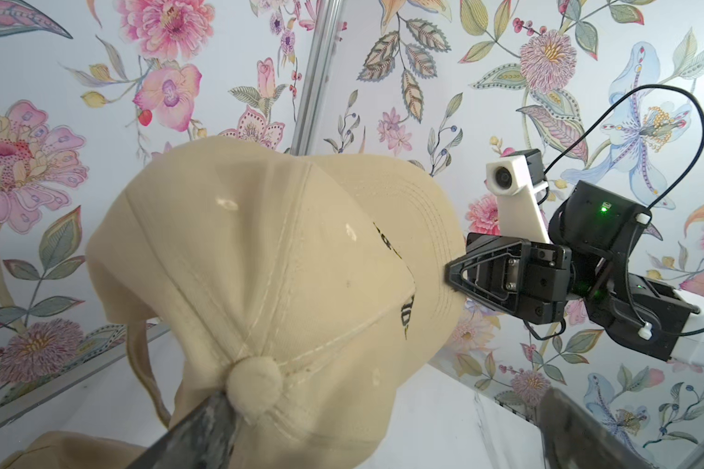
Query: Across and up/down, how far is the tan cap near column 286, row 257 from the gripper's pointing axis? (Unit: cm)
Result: 3.4 cm to the left / 3.5 cm up.
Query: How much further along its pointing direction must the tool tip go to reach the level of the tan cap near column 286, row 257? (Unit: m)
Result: 0.026 m.
